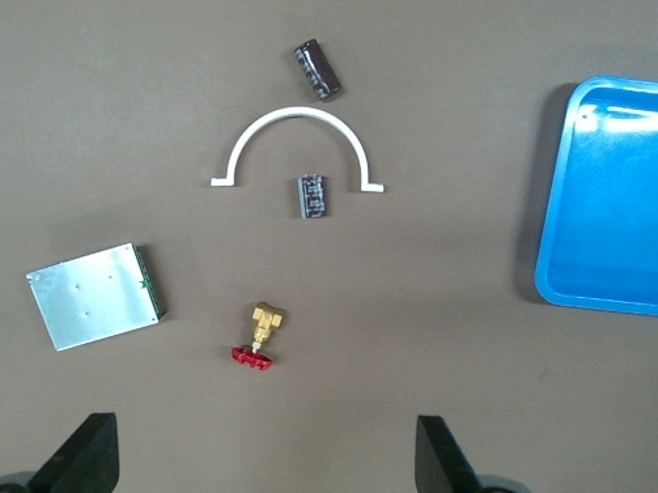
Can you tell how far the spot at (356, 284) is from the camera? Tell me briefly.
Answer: Its depth is about 62.9 centimeters.
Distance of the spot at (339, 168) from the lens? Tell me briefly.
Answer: Maybe 60.5 centimeters.
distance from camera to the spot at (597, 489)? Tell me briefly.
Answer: The spot at (597, 489) sits about 69.6 centimeters away.
